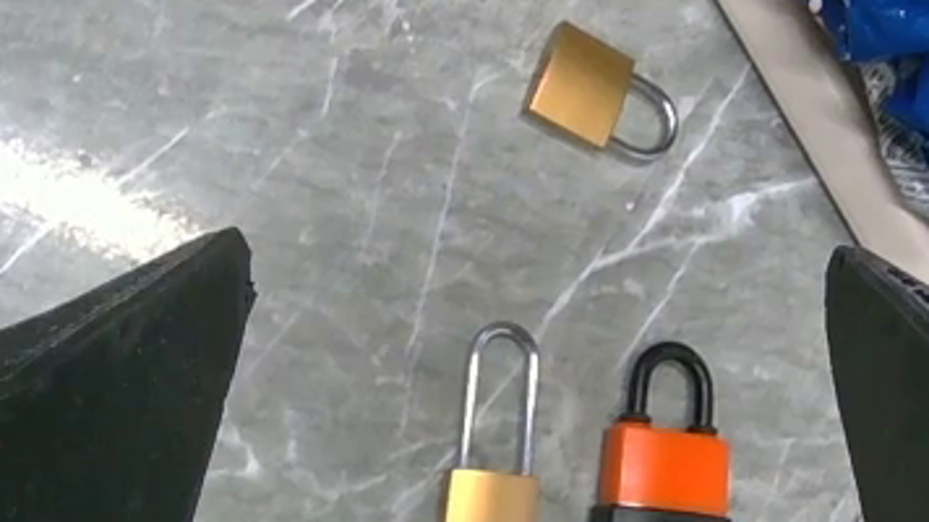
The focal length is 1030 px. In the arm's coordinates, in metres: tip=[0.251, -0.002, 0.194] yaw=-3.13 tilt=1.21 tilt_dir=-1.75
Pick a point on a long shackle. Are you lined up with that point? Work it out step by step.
Long shackle: at (491, 478)
Where the gripper would land, going straight down: (295, 353)
Gap right in the image ≈ 0.061 m
Gap up in the image ≈ -0.037 m
Image right, in the arm's axes = (cos(yaw), sin(yaw)) = (cos(-3.13), sin(-3.13)) = (-1.000, -0.012)
Image up, in the arm's axes = (-sin(yaw), cos(yaw)) = (0.012, -1.000)
Move = gap right × image right + gap up × image up = 0.061 × (-1.000, -0.012) + (-0.037) × (0.012, -1.000) = (-0.061, 0.036) m
New position = tip + move = (0.251, -0.002) + (-0.061, 0.036) = (0.190, 0.034) m
Distance to move = √((-0.061)² + 0.036²) = 0.071 m
Lined up (within 0.02 m)? 0.071 ≥ 0.02, so no
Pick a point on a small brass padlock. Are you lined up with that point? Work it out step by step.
Small brass padlock: at (596, 90)
Where the gripper would land, going straight down: (295, 353)
Gap right in the image ≈ 0.093 m
Gap up in the image ≈ 0.094 m
Image right, in the arm's axes = (cos(yaw), sin(yaw)) = (cos(-3.13), sin(-3.13)) = (-1.000, -0.012)
Image up, in the arm's axes = (-sin(yaw), cos(yaw)) = (0.012, -1.000)
Move = gap right × image right + gap up × image up = 0.093 × (-1.000, -0.012) + 0.094 × (0.012, -1.000) = (-0.092, -0.095) m
New position = tip + move = (0.251, -0.002) + (-0.092, -0.095) = (0.159, -0.097) m
Distance to move = √((-0.092)² + (-0.095)²) = 0.132 m
Lined up (within 0.02 m)? 0.132 ≥ 0.02, so no
